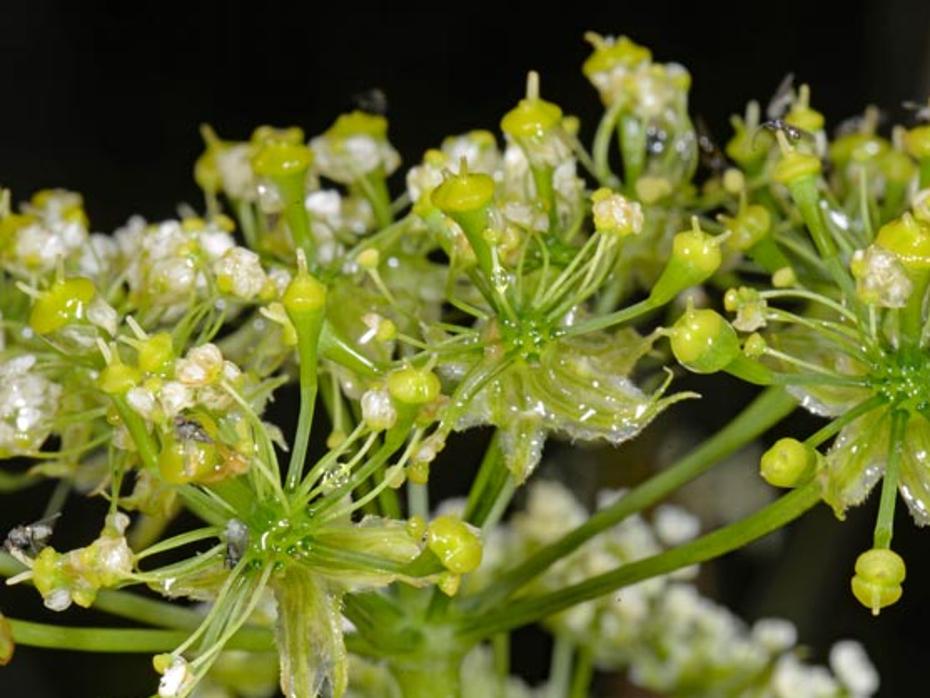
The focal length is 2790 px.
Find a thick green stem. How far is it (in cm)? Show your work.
Pixel: (646, 566)
Edges: (463, 637), (817, 500)
Span in pixels = sqrt((817 - 463)^2 + (637 - 500)^2) = 380 px
Real span: about 1.5 cm
Distance = focal length * real span / span in pixels = 2790 * 1.5 / 380 = 11.0 cm
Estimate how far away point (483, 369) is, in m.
0.110
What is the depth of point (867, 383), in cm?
11.0
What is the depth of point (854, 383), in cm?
11.0
